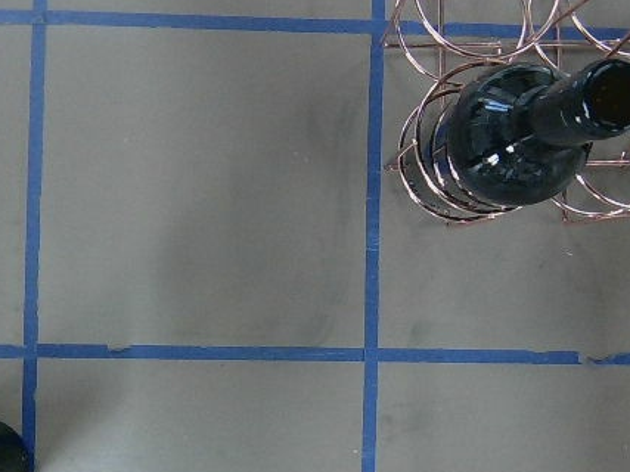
As far as I can tell, the spot at (561, 96) is 26.3 centimetres from the camera.
From where the picture was taken, the spot at (49, 95) is about 49.7 centimetres away.
The spot at (559, 25) and the spot at (490, 201) are 22.2 centimetres apart.
Taking the spot at (490, 201) as the reference, the spot at (559, 25) is farther away by 15.1 centimetres.
From where the picture was taken, the spot at (511, 469) is about 49.3 centimetres away.
The spot at (332, 11) sits 50.6 centimetres from the camera.
The spot at (310, 98) has a depth from the camera of 50.3 centimetres.
